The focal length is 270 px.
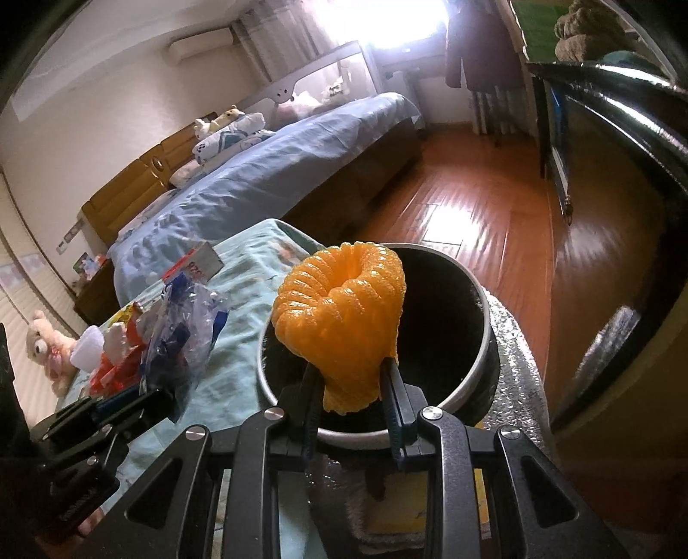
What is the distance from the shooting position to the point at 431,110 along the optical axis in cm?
193.1

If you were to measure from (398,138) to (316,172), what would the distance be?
758 mm

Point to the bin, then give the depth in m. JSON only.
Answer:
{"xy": [484, 357], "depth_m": 0.154}

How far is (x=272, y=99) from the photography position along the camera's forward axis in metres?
1.819

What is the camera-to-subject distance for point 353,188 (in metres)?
1.119

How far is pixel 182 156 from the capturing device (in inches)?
80.46

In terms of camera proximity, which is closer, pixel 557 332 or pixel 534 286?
pixel 557 332

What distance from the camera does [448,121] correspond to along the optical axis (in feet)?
6.326

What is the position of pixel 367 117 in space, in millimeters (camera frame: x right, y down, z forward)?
(85, -862, 1074)

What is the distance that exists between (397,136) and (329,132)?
1.890ft

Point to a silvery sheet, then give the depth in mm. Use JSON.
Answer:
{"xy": [516, 344], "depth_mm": 379}

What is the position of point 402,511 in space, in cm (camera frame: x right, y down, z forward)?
(4.5, 18.4, 16.7)

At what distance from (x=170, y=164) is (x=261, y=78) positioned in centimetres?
157.3

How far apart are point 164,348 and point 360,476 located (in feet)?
0.580

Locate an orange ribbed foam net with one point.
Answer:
(344,314)

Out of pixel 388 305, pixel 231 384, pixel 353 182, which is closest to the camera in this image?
pixel 388 305

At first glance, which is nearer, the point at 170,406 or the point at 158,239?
the point at 170,406

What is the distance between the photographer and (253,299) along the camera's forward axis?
0.265m

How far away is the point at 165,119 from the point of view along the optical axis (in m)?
1.806

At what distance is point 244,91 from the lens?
2.387 m
